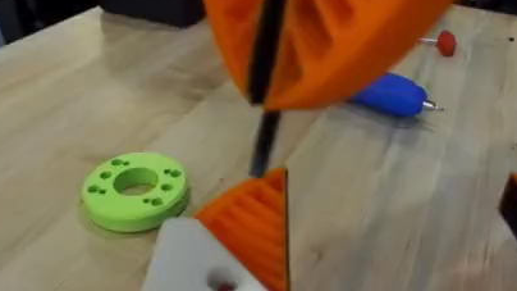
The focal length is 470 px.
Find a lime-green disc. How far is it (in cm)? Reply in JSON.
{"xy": [126, 209], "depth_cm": 37.8}
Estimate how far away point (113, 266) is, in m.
0.357
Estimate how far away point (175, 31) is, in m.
0.721
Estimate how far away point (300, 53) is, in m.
0.101
